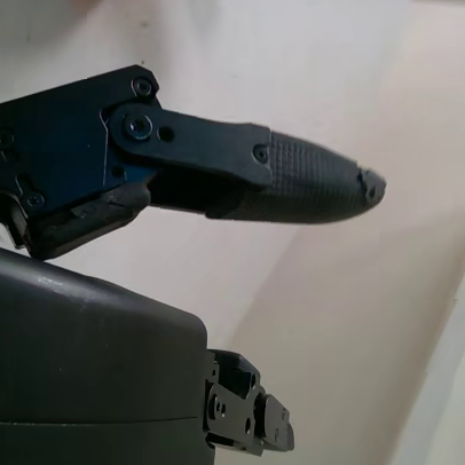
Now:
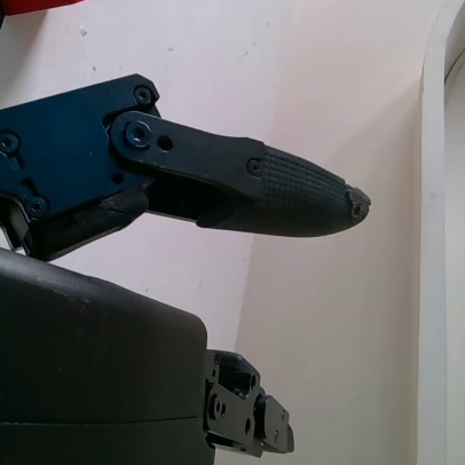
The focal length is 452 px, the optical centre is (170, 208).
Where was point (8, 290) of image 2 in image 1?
on the gripper
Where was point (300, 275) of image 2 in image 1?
[280, 356]
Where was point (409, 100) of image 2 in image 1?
out of view
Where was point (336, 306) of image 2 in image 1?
[301, 403]
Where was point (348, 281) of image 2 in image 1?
[325, 383]
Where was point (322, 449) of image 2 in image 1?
out of view
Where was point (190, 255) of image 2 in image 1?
[170, 287]
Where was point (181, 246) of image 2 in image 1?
[163, 274]
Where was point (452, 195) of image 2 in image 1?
out of view
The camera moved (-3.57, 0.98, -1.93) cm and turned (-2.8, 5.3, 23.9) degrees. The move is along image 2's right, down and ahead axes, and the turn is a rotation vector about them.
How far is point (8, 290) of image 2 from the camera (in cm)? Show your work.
Same point in image 1: it moves with the camera, so can't triangulate
Estimated depth ~ 6.3 cm
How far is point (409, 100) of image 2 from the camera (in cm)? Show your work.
Same point in image 1: out of view, so can't triangulate
Estimated depth ~ 82.4 cm
